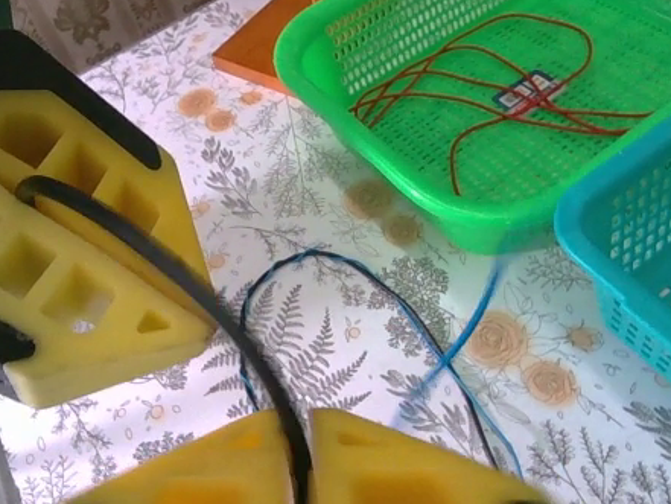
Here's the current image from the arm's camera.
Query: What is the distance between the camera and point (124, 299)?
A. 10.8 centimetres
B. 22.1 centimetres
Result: A
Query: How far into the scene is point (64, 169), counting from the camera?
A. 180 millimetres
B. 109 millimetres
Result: B
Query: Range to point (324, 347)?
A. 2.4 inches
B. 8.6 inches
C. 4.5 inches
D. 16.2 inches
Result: D
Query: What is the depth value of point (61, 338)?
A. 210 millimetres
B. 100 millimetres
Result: B
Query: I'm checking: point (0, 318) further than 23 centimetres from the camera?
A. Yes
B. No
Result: B
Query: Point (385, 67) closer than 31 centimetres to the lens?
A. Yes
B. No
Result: B
